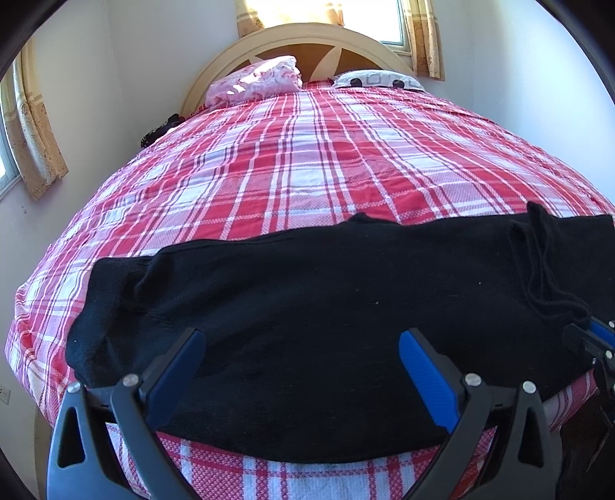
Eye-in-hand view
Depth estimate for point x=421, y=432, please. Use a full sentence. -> The z-distance from the camera to point x=421, y=432 is 81 mm.
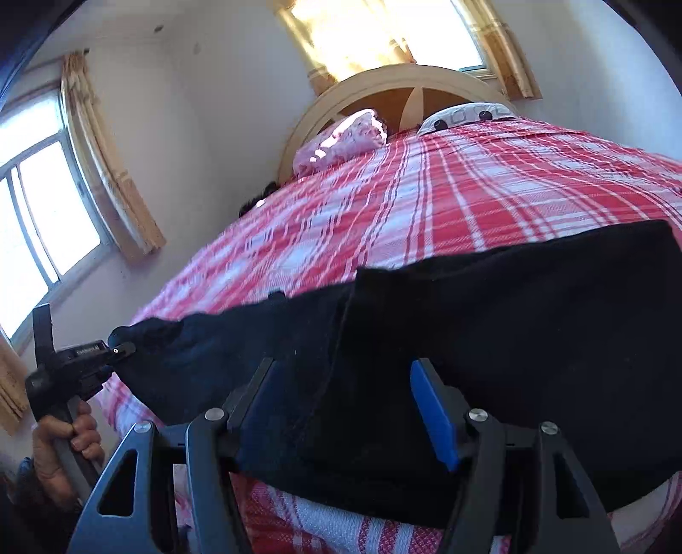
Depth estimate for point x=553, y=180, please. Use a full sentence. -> The z-distance from the camera to point x=553, y=180 is 227 mm.
